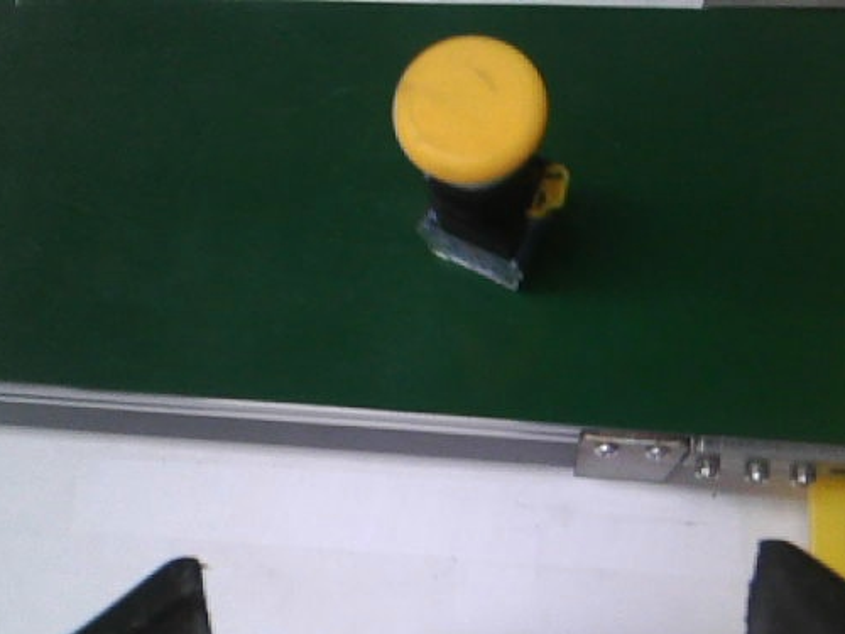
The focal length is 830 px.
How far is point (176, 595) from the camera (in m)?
0.100
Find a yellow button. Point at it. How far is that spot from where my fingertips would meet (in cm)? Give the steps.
Where the fingertips would meet: pixel (494, 614), depth ~ 11.7 cm
Yellow button: pixel (468, 109), depth ~ 19.9 cm
Ahead = object depth - fingertip depth = 19.9 - 11.7 = 8.2 cm
Right of the fingertips ~ -0.4 cm
Down from the fingertips ~ -9.8 cm
Straight-line distance = sqrt(ahead**2 + right**2 + down**2) = sqrt(8.2**2 + (-0.4)**2 + (-9.8)**2) = 12.8 cm
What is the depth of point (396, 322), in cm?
27.0
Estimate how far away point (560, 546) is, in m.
0.317
